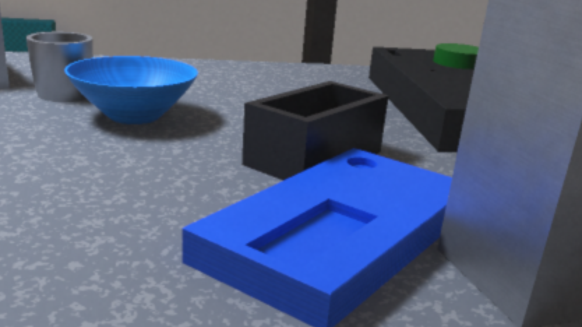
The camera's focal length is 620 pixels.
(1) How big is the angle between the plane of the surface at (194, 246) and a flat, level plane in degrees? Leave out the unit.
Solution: 90
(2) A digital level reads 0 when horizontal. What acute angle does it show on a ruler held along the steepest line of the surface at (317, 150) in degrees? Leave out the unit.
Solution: 90
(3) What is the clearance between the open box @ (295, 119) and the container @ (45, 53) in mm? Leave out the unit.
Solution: 176
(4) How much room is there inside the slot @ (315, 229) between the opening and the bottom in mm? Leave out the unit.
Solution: 6
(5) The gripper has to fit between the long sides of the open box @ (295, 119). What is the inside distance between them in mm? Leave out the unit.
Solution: 36
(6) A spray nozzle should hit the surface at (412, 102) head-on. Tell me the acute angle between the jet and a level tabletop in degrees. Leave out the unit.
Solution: 0
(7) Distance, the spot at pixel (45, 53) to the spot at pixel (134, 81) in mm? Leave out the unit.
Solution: 68
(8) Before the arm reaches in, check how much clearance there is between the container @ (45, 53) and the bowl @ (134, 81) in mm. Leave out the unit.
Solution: 9
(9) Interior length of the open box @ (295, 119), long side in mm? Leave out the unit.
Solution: 79
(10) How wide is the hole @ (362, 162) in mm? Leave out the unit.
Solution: 18
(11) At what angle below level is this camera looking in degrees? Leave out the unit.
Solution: 21
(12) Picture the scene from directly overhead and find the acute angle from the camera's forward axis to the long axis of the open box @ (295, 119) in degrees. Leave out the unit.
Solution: 36
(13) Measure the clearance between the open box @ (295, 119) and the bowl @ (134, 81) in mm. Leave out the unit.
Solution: 72
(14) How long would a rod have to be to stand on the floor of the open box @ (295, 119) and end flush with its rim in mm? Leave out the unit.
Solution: 35
